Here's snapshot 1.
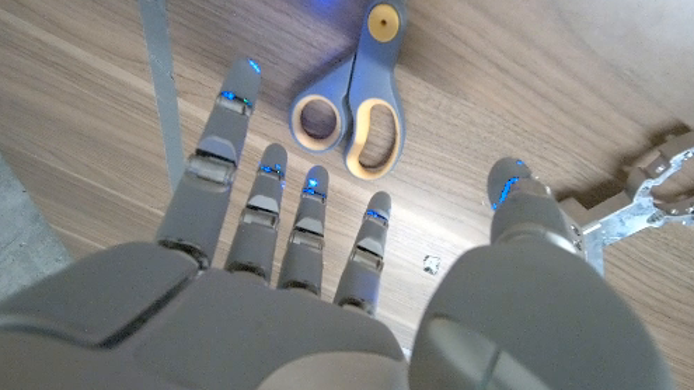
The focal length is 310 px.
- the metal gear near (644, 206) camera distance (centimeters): 19.1
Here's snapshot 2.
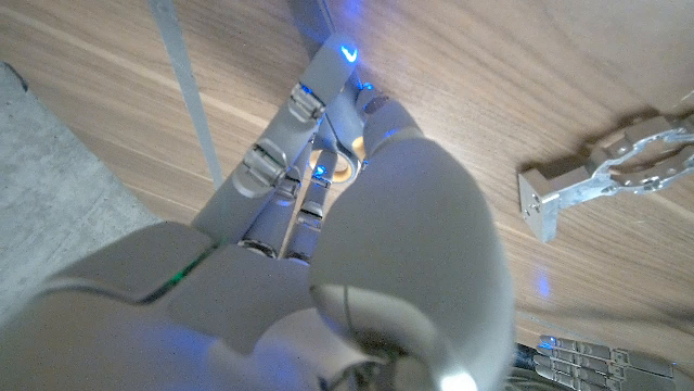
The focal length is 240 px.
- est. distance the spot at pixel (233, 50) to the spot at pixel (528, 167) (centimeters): 26.3
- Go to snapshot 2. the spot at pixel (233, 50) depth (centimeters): 18.8
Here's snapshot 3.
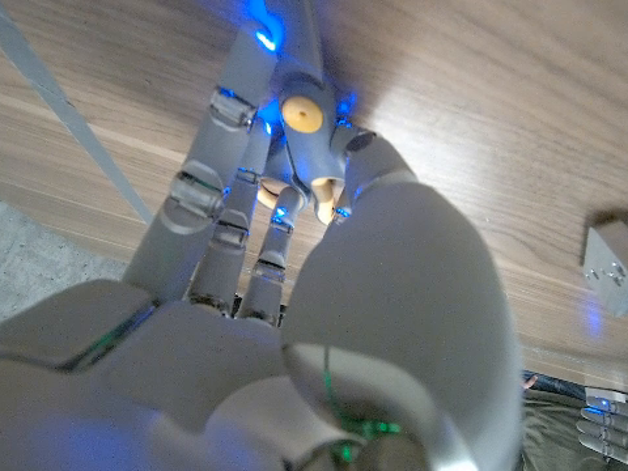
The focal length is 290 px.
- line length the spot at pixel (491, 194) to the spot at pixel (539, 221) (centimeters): 2.7
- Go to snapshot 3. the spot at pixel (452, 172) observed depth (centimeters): 10.5
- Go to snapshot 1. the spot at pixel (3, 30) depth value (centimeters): 26.7
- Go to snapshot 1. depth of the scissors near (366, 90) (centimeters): 20.0
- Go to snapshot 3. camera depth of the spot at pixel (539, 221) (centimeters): 11.6
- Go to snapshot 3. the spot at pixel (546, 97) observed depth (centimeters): 7.8
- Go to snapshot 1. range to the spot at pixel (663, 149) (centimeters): 17.8
